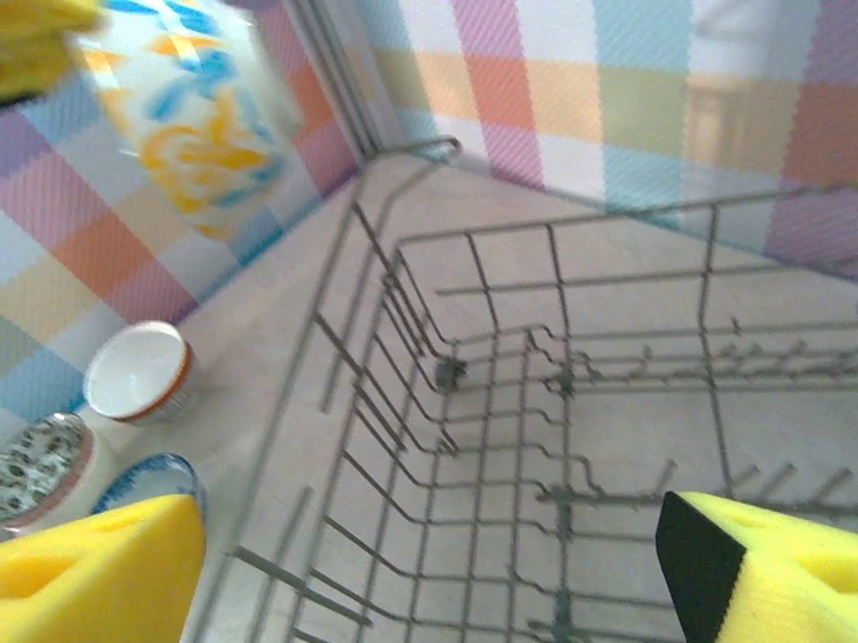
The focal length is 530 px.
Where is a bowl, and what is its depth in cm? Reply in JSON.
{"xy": [141, 378], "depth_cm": 61.5}
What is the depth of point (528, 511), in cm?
42.0
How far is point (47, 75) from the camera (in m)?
0.18
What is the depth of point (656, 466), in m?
0.41
